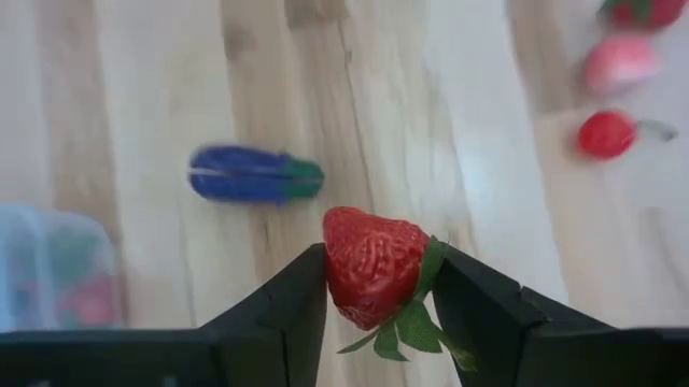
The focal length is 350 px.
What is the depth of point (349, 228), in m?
0.09
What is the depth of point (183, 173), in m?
0.22
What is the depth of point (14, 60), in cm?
24.4
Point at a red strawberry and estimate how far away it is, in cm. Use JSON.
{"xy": [377, 245], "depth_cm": 8.4}
